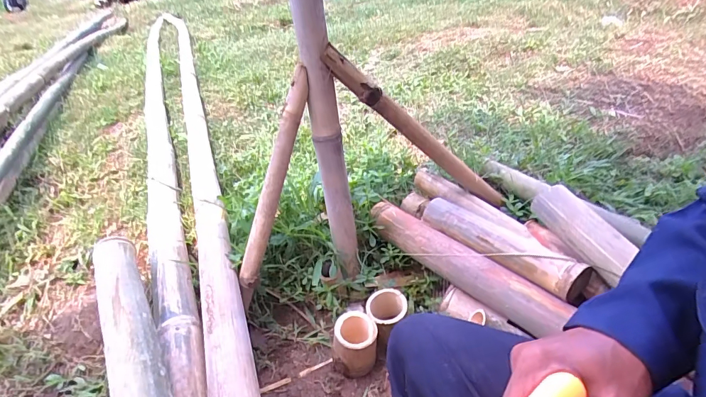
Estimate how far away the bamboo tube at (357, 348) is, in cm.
76.2
